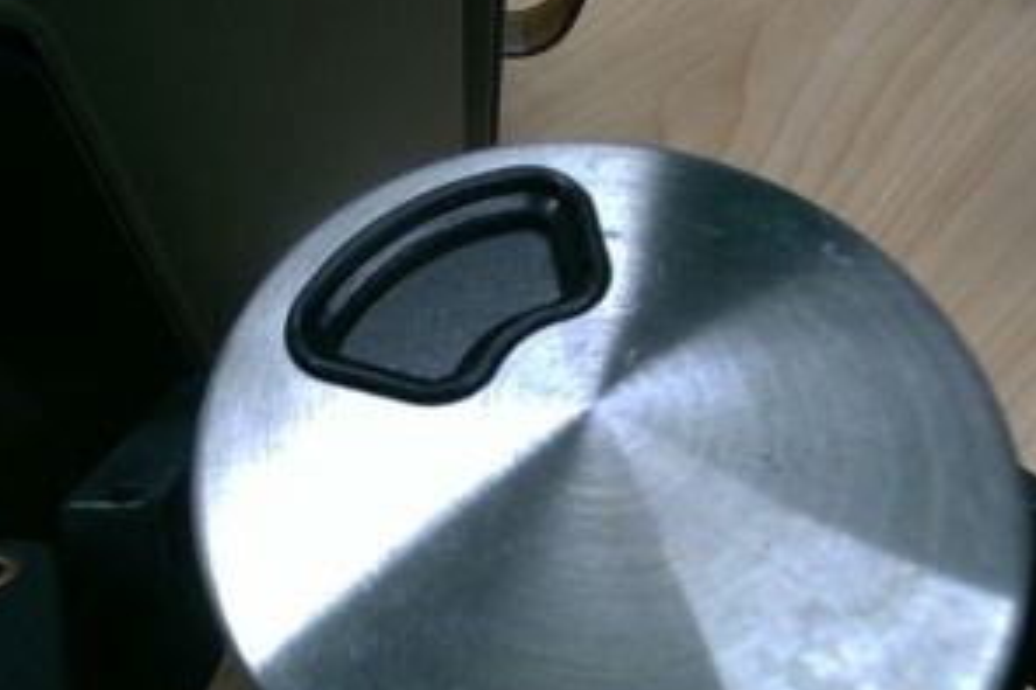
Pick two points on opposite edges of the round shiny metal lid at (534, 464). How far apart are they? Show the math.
Actual size ≈ 7.4 cm
Edges: (197, 464), (1013, 464)
Size in the image = 1013 - 197 = 816 px
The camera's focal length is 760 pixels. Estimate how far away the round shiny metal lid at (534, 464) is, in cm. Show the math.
Distance = focal length · actual size / size in the image = 760 · 7.4 / 816 = 6.9 cm
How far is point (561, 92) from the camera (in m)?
0.235
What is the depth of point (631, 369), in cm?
7.4
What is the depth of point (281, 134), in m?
0.107
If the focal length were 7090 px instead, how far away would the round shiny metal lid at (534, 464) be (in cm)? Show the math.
Distance = focal length · actual size / size in the image = 7090 · 7.4 / 816 = 64.3 cm
